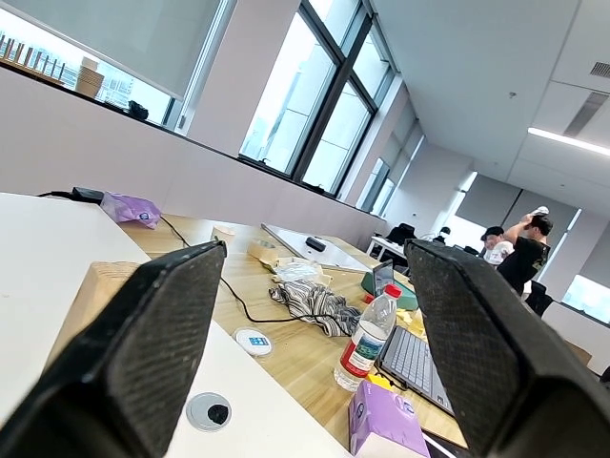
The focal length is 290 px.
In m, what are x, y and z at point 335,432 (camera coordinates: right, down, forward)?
(0.038, 0.321, 0.479)

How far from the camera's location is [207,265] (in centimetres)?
8.8

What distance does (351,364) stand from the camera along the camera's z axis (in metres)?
0.590

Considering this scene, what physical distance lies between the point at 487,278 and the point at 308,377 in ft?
1.932

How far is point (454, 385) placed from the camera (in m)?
0.074

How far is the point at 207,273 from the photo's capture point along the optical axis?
88mm

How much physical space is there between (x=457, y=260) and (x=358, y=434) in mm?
475

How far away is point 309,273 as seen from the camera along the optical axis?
107.5 centimetres

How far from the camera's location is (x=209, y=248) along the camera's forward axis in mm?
91

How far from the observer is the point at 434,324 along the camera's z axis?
82 millimetres

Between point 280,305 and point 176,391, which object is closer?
point 176,391

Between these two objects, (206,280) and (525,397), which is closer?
(525,397)

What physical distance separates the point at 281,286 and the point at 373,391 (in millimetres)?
425

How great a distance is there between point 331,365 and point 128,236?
62.2cm

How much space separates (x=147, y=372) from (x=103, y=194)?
1.100 metres

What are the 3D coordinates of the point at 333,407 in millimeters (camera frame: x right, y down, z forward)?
(39, 313, 535)

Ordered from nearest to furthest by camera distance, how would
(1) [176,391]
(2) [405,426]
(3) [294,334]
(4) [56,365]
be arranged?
(4) [56,365] → (1) [176,391] → (2) [405,426] → (3) [294,334]

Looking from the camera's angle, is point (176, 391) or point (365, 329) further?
point (365, 329)

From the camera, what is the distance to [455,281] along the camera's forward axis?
0.070 metres

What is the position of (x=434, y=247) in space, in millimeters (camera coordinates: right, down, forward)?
(37, 3, 87)

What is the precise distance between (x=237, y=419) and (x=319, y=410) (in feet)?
0.560

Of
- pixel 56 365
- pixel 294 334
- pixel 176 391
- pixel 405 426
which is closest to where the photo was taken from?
pixel 56 365

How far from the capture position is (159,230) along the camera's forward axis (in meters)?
0.950
